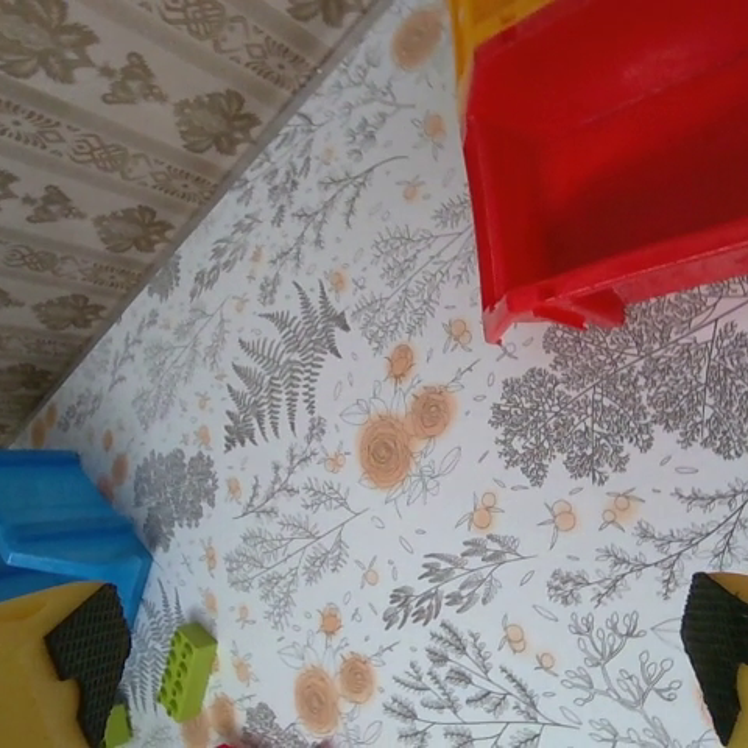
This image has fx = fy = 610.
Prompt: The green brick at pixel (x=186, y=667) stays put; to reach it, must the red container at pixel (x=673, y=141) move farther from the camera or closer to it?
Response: farther

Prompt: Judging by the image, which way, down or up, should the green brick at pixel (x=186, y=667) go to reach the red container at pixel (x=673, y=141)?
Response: up

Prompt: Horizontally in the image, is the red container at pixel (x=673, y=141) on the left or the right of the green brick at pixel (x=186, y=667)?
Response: right

